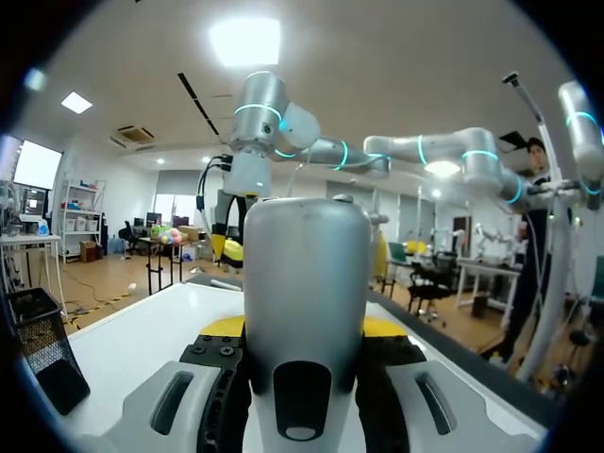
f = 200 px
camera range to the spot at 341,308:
0.071 metres
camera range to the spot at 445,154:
0.466 metres
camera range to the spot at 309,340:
0.068 metres
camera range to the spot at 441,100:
1.556 metres
